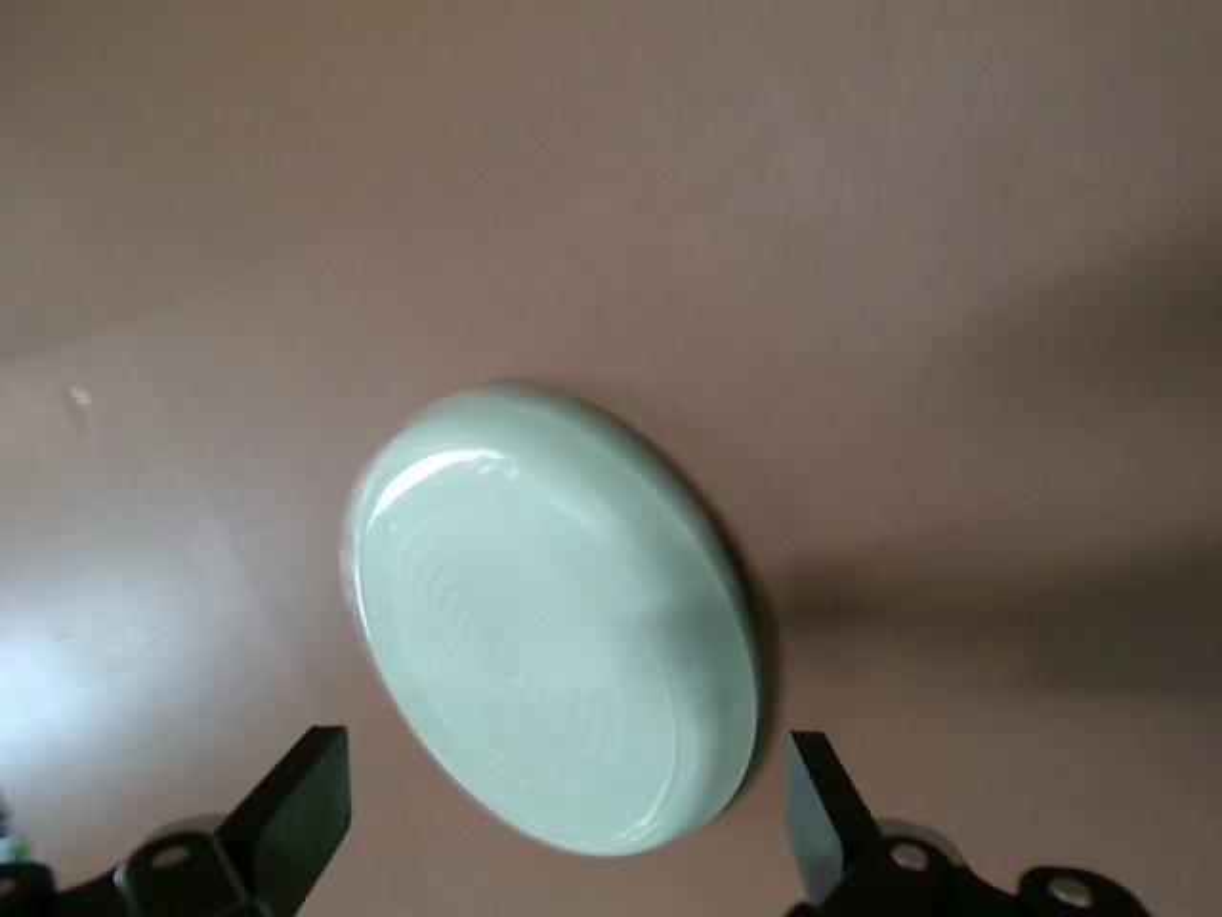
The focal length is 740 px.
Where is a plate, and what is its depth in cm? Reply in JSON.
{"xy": [545, 591], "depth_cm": 24.5}
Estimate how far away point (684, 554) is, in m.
0.223
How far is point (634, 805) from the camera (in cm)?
25.5
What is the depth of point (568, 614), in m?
0.243
